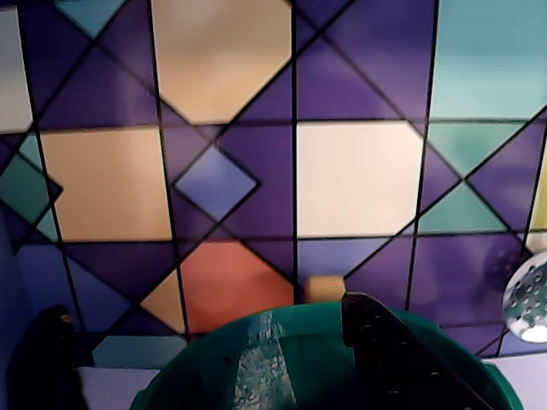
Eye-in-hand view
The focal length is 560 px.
### What's the distance to the surface at (517,313) from the camera position?
A: 16.1 cm B: 24.5 cm C: 6.9 cm D: 10.5 cm
B

### How far away from the viewer does the surface at (243,171) sit?
A: 22.8 cm B: 42.8 cm
A

### Which is at less depth: the surface at (104,384) or the surface at (424,53)?
A: the surface at (424,53) B: the surface at (104,384)
A

### Straight-line distance, the surface at (530,230) to the surface at (444,120)?
A: 4.2 cm B: 11.0 cm C: 6.8 cm D: 2.6 cm
C

### What's the depth to the surface at (530,230)?
A: 49.8 cm B: 11.9 cm C: 24.3 cm
C

### Looking at this photo, what's the depth of the surface at (444,120)?
A: 10.4 cm B: 21.9 cm
B

### Estimate the real-world distance between the surface at (104,384) and the surface at (424,53).
A: 37.5 cm B: 22.7 cm C: 13.7 cm
B

### What depth does the camera see the surface at (199,198) at?
A: 12.3 cm B: 23.4 cm
B

